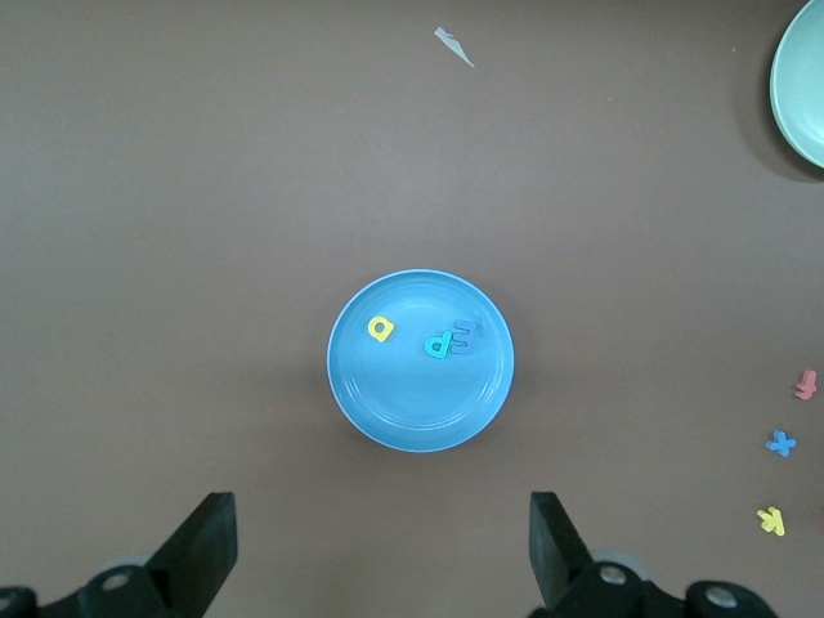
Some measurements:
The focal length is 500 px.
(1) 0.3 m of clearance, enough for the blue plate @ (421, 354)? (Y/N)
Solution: Y.
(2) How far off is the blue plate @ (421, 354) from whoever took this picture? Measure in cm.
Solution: 54.7
